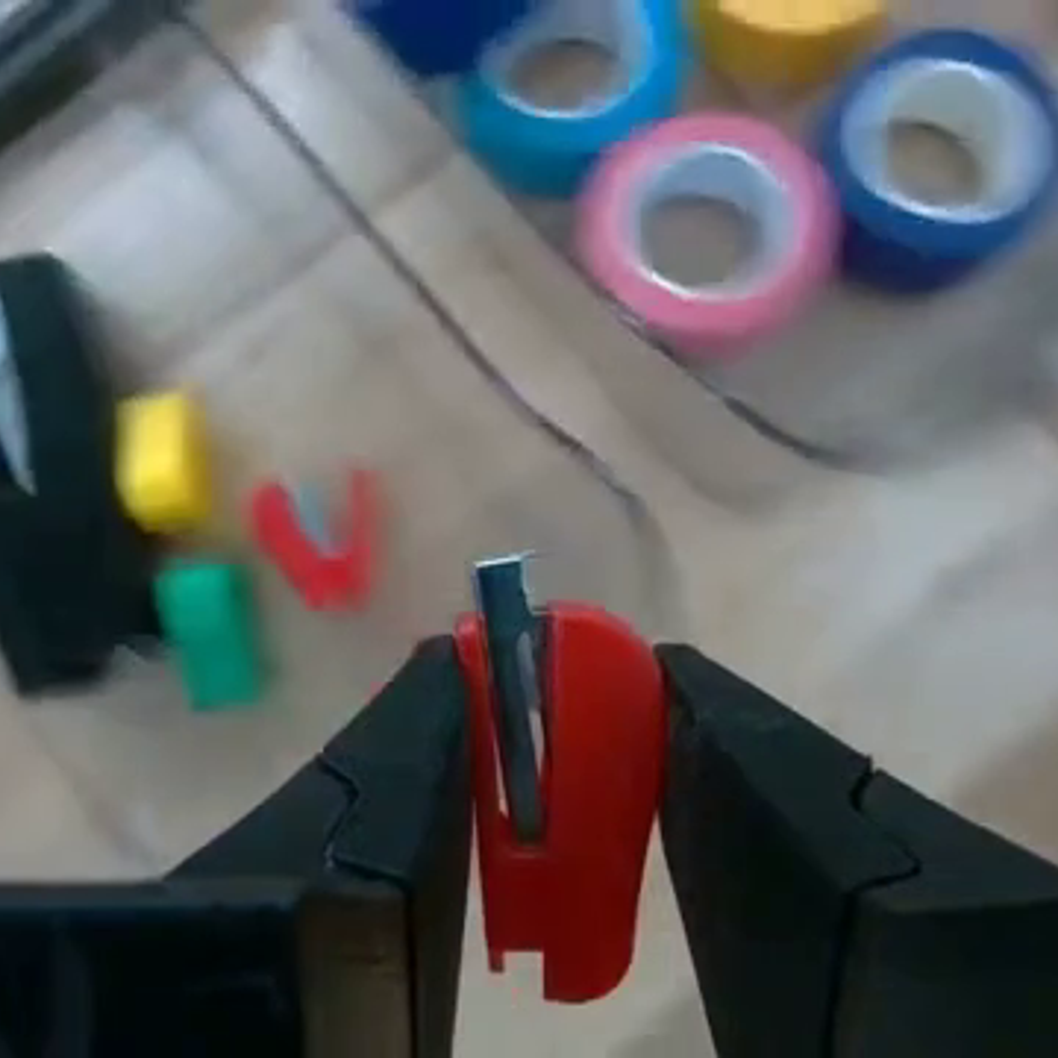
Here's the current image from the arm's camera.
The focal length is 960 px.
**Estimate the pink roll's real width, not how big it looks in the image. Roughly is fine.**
6 centimeters.

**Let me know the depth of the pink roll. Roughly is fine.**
25 centimeters.

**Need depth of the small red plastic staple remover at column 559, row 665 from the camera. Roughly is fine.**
9 centimeters.

